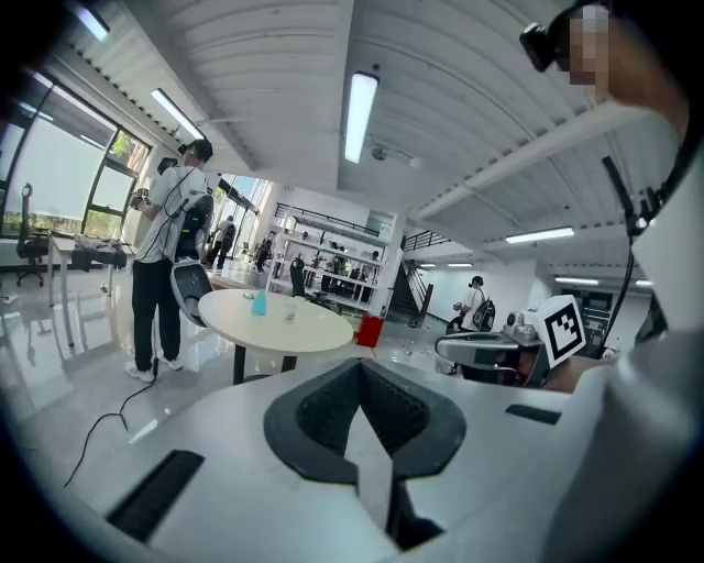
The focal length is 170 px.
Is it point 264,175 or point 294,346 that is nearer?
point 294,346

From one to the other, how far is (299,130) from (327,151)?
1.768 feet

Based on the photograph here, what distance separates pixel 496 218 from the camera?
243.8 cm

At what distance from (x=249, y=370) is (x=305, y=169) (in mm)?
3453

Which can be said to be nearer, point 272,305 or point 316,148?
point 272,305

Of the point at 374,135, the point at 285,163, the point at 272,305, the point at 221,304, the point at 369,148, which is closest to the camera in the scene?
the point at 221,304

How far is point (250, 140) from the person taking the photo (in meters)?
2.086

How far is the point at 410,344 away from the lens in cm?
340.2

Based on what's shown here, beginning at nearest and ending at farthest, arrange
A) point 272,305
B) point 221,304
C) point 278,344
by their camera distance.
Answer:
point 278,344
point 221,304
point 272,305

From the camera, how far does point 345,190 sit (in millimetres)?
3224

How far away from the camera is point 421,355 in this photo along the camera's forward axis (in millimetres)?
2925

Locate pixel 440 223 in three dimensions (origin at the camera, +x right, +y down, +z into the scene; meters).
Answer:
(1.972, -1.309, 3.501)

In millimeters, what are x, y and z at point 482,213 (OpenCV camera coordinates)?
(2360, -1235, 2531)

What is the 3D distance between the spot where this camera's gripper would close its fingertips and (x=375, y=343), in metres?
2.858

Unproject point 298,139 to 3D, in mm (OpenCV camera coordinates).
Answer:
(-869, -2165, 2020)

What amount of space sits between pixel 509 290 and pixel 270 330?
556.7cm

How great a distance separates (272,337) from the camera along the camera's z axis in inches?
25.99

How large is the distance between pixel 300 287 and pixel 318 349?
6.229ft

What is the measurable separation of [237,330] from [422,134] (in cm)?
243.7

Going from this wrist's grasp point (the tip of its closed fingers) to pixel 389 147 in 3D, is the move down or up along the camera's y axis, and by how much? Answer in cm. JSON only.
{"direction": "up", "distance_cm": 182.3}

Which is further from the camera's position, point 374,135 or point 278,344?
point 374,135

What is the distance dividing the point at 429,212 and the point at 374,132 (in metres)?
1.899

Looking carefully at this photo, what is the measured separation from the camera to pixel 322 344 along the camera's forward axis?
0.746m

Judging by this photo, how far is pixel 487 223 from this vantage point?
9.052 feet

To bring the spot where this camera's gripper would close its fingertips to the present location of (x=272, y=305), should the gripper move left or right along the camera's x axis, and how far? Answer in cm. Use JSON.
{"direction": "left", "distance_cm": 59.6}

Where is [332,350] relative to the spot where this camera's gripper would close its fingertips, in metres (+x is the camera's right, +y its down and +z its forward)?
(-0.114, 0.277, 0.632)

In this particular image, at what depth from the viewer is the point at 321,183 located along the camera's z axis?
311.3 centimetres
